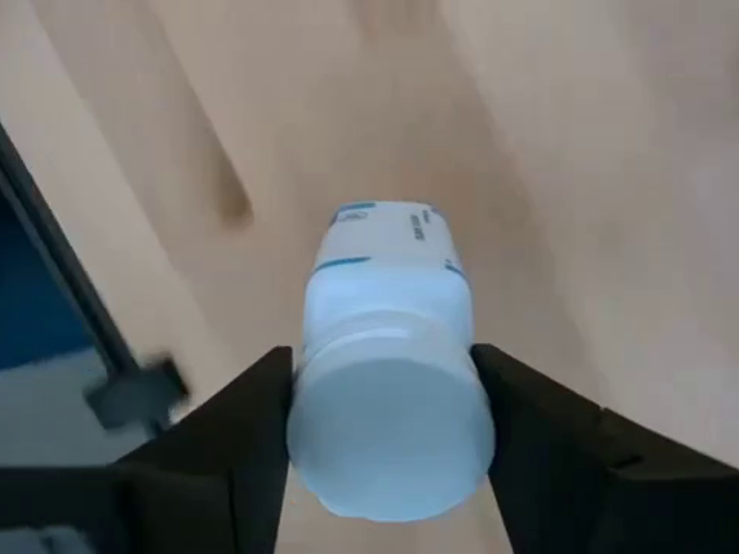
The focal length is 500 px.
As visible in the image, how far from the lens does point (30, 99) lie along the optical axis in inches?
8.10

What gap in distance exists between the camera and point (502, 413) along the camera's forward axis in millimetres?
88

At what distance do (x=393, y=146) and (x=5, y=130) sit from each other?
0.582ft

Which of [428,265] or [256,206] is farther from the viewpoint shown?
[256,206]

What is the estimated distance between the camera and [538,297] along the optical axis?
0.186 metres

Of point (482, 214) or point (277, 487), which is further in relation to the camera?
point (482, 214)

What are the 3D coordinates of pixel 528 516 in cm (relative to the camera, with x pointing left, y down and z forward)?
(-2.5, 3.8, 8.0)

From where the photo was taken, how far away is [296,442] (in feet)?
0.287

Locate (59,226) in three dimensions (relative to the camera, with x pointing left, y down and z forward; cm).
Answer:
(14.5, -2.3, 22.2)

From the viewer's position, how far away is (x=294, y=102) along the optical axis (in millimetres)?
184

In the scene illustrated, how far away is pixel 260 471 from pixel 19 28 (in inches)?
8.82

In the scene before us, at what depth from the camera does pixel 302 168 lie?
0.190 meters

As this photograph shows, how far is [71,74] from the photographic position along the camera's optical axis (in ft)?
0.652

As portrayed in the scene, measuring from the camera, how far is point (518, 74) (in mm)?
168

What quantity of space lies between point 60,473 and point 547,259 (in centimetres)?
17.2

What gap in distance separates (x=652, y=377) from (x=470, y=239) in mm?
81

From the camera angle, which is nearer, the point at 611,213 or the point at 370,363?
the point at 370,363
